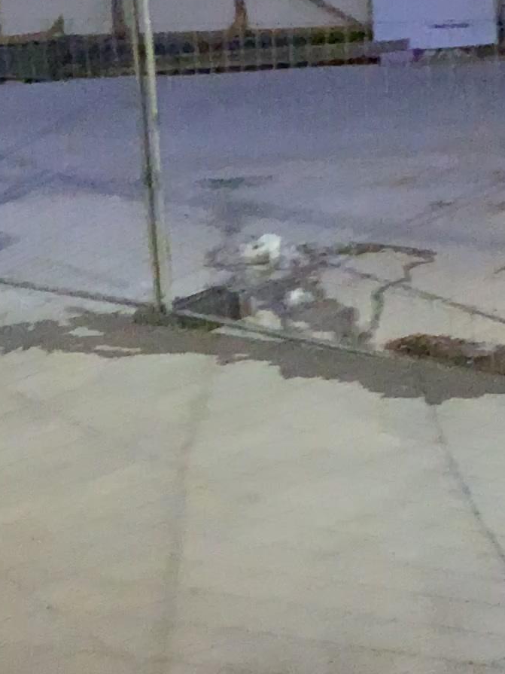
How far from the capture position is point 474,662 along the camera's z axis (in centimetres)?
274

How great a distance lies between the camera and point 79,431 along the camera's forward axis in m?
4.62

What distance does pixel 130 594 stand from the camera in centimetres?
324

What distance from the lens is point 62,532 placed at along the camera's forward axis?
12.1ft

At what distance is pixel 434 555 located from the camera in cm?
331

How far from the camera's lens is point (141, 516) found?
12.4ft
